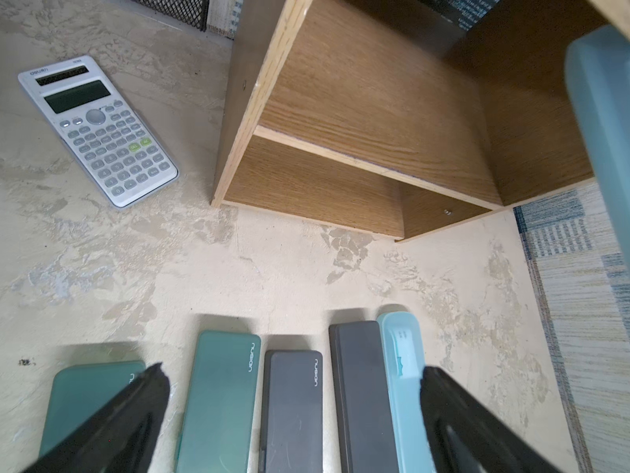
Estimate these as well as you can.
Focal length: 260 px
> Compare the depth of pixel (97, 133) and pixel (549, 300). Which is farther? Reply in plain English.
Pixel (549, 300), I'd say.
> Kindly provide the distance between pixel (293, 400) and the white calculator at (99, 131). Reply in plain English.
roughly 35.2 cm
> Along the viewing direction, how far away is pixel (434, 30)? Reply in plain English.
Somewhere near 34.6 cm.
> Pixel (536, 405) nearer to the lens than the white calculator at (99, 131)? Reply YES or NO.
NO
> What's the range from the camera to pixel (3, 294)? Reply in plain English.
Roughly 22.0 cm from the viewpoint.
> Looking at this photo, what's the depth of pixel (293, 400)? Reply in plain English.
Roughly 29.7 cm from the viewpoint.
> Report the depth value at pixel (223, 216). Reply in plain English.
Somewhere near 33.3 cm.
